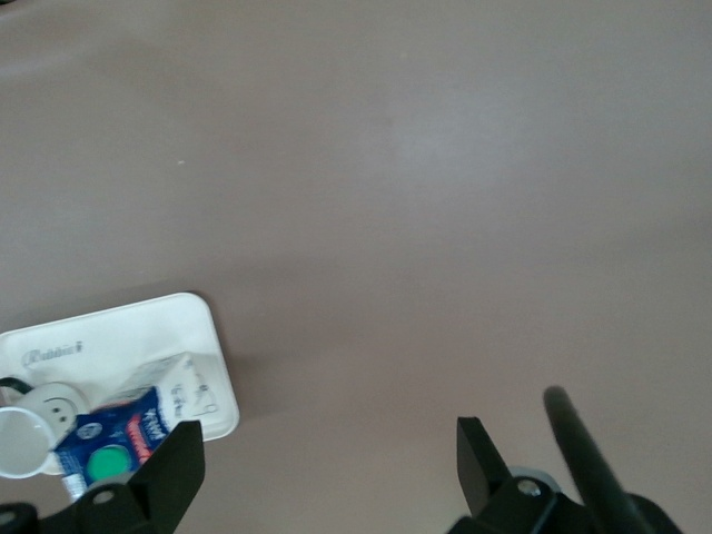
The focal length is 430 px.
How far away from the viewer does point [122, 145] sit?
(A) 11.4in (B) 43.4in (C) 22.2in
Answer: C
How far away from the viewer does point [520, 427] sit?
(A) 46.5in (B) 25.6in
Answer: B
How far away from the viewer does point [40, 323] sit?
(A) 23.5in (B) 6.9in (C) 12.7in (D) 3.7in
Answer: A
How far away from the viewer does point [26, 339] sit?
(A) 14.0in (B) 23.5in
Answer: B
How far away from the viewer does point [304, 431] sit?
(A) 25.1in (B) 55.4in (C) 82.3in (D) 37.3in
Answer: A
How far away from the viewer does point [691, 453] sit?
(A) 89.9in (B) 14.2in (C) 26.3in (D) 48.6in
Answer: C
